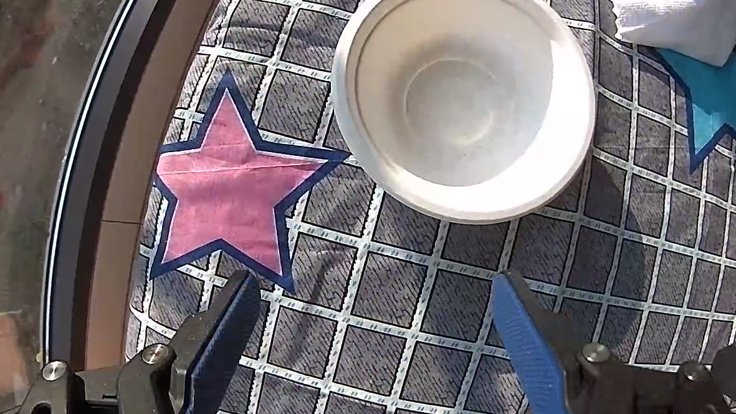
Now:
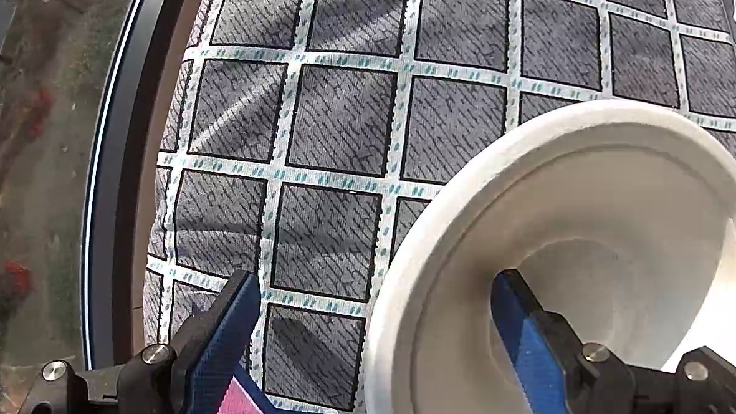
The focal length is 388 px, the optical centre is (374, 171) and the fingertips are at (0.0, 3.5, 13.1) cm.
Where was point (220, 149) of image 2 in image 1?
out of view
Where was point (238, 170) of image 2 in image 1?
[275, 0]
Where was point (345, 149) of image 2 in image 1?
out of view
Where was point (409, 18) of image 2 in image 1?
out of view
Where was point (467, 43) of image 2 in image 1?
out of view
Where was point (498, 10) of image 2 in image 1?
out of view
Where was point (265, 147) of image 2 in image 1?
out of view
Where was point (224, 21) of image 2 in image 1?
out of view
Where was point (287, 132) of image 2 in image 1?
out of view
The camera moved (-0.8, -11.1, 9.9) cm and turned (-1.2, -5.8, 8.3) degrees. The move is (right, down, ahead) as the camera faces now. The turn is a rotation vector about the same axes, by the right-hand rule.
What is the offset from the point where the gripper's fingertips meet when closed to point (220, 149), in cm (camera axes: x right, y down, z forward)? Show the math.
In image 1: out of view, so can't triangulate
Depth ≈ 14.7 cm
Right of the camera ≈ -6.2 cm
Down from the camera ≈ -0.9 cm
From the fingertips = (right, down, depth) - fingertips = (-6.2, -0.9, 14.7) - (0.0, 3.5, 13.1) = (-6.2, -4.4, 1.6) cm
If I closed now, would that point be between the fingertips? no
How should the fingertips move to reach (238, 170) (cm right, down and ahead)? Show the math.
In image 1: (275, 0)
Lens distortion: too large to triangulate
Depth ≈ 14.6 cm
Right of the camera ≈ -5.4 cm
Down from the camera ≈ 0.0 cm
From the fingertips = (right, down, depth) - fingertips = (-5.4, 0.0, 14.6) - (0.0, 3.5, 13.1) = (-5.4, -3.5, 1.5) cm
If I closed now, would that point be between the fingertips? no
